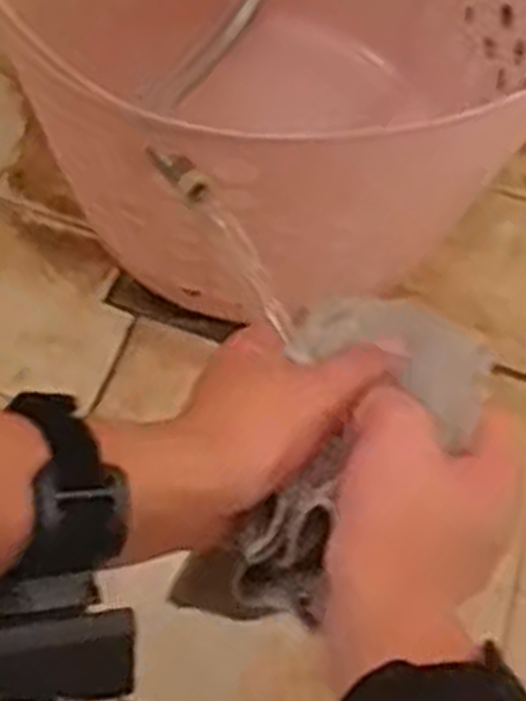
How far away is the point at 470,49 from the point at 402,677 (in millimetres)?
551

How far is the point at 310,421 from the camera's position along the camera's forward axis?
1.398ft

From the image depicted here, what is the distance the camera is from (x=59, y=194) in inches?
31.00

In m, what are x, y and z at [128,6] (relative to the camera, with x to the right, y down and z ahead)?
(-0.107, -0.276, 0.786)

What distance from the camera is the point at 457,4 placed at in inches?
29.73

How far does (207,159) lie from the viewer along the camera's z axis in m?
0.48

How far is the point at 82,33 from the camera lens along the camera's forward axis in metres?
0.78

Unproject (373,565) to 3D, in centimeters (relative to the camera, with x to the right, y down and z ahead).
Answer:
(3.9, 7.6, 38.0)

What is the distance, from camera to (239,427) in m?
0.42

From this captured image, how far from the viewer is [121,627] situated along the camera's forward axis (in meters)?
0.38

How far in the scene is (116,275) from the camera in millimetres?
766

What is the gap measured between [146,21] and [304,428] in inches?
19.55

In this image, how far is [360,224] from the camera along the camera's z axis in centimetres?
60.0

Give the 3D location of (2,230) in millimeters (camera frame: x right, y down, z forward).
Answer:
(-202, -93, 770)
